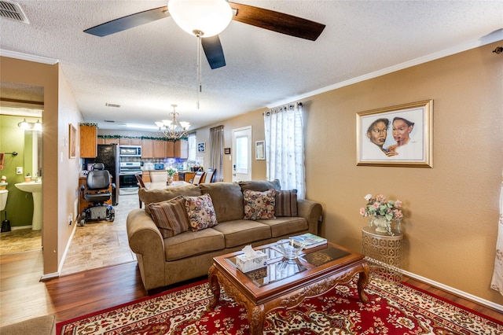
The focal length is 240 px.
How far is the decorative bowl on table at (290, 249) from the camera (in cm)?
221.9
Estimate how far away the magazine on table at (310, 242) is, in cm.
246.5
